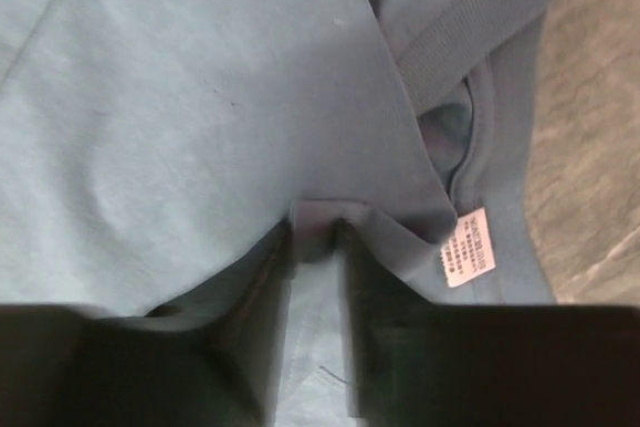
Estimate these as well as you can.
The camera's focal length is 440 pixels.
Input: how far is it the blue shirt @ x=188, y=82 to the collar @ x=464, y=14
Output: about 8.2cm
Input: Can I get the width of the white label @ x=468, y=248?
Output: about 2.0cm
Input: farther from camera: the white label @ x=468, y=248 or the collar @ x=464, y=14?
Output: the white label
